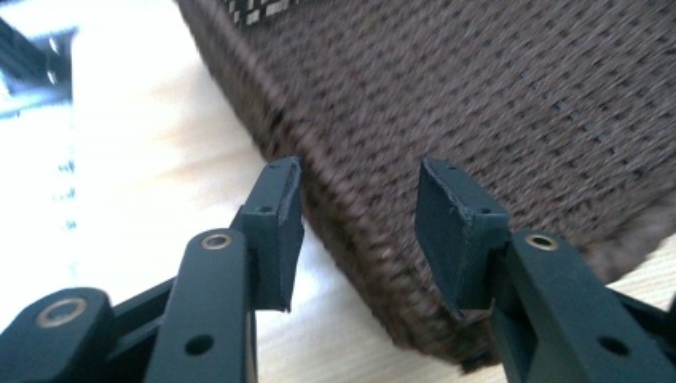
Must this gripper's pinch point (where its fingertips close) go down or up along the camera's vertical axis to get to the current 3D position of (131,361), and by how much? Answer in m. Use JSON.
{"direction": "down", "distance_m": 0.028}

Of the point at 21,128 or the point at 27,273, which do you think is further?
the point at 21,128

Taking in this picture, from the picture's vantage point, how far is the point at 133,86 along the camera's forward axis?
0.260 meters

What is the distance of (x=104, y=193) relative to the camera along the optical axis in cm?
22.9

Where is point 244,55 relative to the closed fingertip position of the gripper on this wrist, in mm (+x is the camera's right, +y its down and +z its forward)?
(-55, -69, 57)

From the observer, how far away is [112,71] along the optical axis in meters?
0.266

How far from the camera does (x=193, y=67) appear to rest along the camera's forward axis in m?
0.264

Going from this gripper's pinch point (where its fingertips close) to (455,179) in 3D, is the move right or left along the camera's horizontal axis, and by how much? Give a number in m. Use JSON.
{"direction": "right", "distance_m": 0.022}

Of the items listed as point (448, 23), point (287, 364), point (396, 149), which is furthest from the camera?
point (448, 23)

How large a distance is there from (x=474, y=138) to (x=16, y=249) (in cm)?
30.0

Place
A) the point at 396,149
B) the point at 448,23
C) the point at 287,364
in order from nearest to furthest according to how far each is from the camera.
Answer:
the point at 287,364, the point at 396,149, the point at 448,23

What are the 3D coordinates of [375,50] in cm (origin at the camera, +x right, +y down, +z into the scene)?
(2.8, -10.6, 25.8)

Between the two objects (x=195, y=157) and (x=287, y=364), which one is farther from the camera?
(x=195, y=157)

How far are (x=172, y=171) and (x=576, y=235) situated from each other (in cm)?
25.1

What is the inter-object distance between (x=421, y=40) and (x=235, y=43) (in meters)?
0.149

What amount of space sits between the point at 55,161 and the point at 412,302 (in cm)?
26.1

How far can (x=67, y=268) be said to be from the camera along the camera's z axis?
0.693 feet

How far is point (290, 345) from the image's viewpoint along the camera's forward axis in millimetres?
192

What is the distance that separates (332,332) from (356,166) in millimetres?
101

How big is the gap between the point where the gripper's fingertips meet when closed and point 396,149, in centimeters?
12.2

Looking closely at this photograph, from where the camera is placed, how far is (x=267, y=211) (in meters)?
0.080

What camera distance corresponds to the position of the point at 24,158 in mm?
241

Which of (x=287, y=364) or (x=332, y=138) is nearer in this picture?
(x=287, y=364)

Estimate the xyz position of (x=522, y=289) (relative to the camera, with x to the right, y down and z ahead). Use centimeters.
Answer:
(3.5, 1.9, 6.6)

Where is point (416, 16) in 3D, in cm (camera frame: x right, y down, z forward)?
(6.1, -13.5, 26.7)

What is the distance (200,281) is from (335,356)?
0.486 ft

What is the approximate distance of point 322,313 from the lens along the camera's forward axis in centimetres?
19.7
